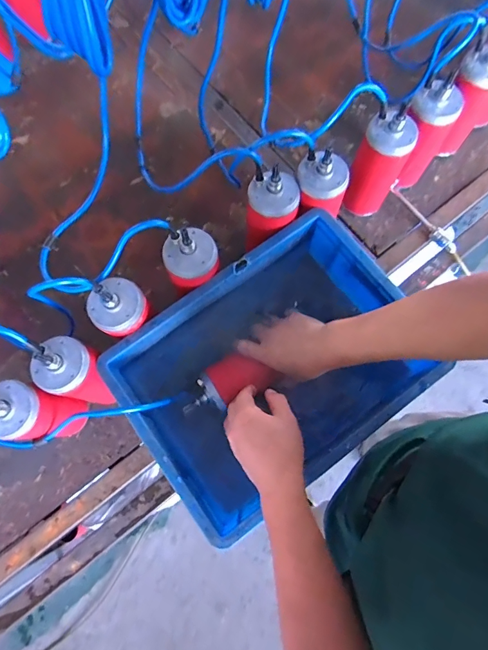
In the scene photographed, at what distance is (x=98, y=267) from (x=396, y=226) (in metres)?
0.55

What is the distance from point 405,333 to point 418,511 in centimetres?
19.2

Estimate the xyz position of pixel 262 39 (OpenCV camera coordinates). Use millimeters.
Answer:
(41, -627, 864)

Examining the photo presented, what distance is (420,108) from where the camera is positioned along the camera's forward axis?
1.931 ft

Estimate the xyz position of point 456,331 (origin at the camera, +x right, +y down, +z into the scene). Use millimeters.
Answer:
(221, 7, 403)

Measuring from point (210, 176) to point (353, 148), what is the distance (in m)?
0.29

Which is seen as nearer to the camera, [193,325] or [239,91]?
[193,325]

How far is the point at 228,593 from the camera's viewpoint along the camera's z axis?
49.10 inches

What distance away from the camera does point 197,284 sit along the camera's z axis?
0.55 meters

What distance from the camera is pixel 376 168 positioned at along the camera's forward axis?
0.78m

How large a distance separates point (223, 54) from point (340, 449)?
84.0 cm

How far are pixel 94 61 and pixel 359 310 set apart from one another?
1.580ft

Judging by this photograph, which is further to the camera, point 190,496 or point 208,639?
point 208,639

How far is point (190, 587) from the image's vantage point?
1.26 meters

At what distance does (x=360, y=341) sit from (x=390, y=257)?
30.1 centimetres

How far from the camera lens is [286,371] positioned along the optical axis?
0.55 metres

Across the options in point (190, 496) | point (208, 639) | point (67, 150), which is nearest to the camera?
point (190, 496)

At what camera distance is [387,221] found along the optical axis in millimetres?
719

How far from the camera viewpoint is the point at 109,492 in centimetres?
61.4

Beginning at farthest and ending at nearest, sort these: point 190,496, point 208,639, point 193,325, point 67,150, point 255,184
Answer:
1. point 208,639
2. point 67,150
3. point 193,325
4. point 255,184
5. point 190,496

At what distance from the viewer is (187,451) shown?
58.6 centimetres

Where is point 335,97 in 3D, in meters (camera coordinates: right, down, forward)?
(0.188, -0.471, 0.813)

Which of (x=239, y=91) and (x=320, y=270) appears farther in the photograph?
(x=239, y=91)
